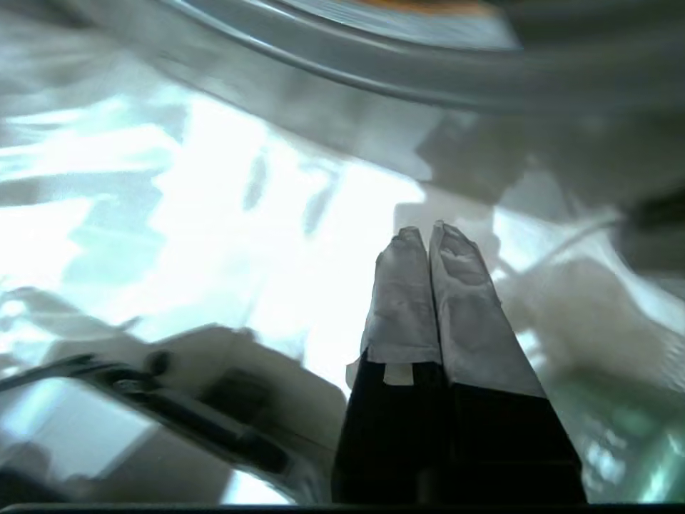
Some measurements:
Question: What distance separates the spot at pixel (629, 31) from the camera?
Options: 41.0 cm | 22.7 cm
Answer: 22.7 cm

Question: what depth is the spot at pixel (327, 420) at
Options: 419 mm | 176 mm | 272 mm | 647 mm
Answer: 647 mm

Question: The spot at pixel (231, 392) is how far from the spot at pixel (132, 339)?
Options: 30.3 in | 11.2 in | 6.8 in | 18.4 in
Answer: 6.8 in

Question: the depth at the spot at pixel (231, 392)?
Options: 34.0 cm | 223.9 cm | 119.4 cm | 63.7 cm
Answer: 63.7 cm

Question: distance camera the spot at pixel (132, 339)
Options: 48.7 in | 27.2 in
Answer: 27.2 in

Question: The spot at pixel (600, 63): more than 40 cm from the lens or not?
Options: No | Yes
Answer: No

